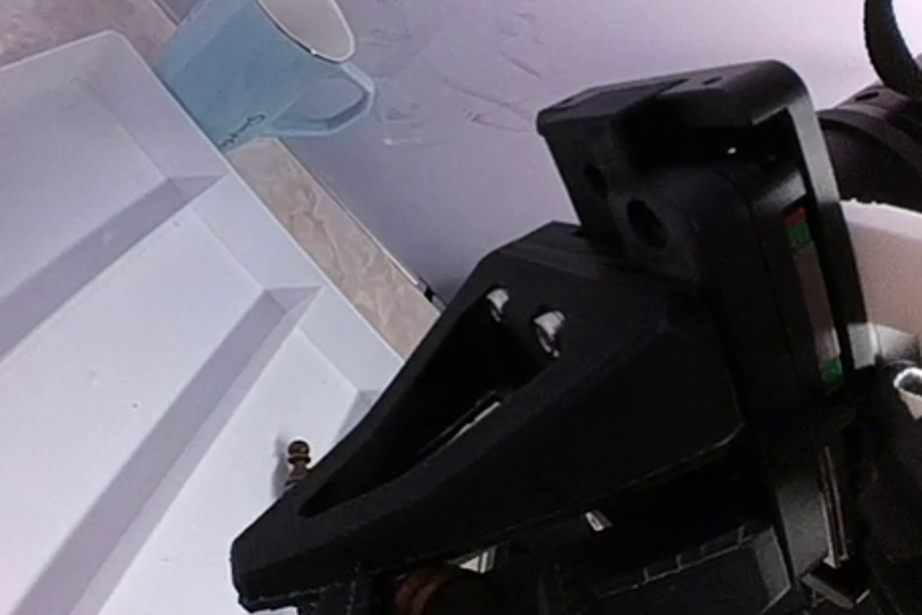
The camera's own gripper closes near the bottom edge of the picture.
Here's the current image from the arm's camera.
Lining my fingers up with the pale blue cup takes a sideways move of 0.09 metres left.
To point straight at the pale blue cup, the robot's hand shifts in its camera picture up.
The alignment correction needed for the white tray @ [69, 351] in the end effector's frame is 0.16 metres left and 0.07 metres down.
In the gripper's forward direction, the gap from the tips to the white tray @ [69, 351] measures 0.16 metres.
